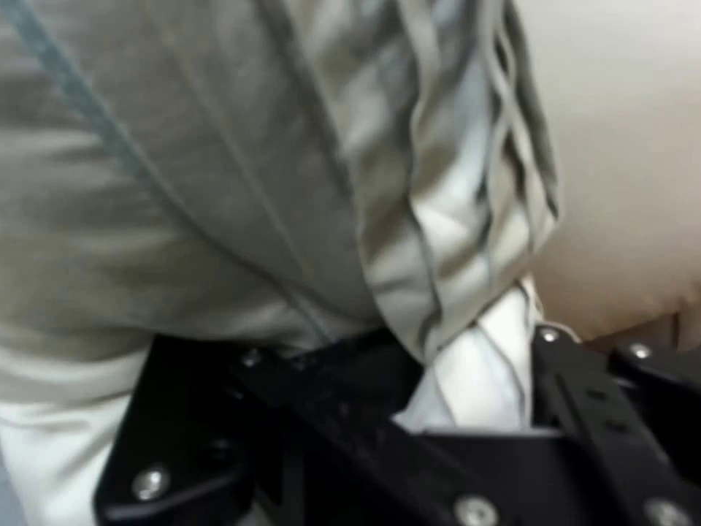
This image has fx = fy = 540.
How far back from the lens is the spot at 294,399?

3.7 inches

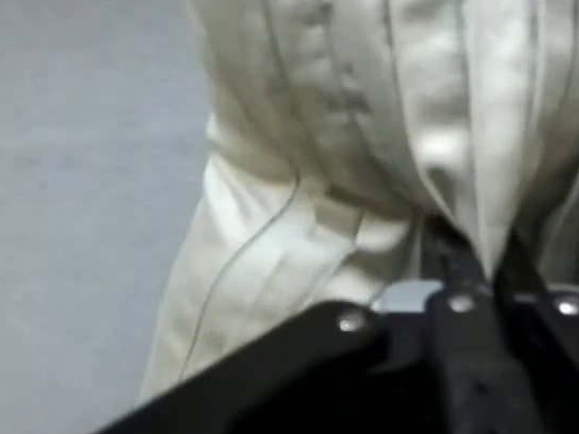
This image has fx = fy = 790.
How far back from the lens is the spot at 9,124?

22.3 inches

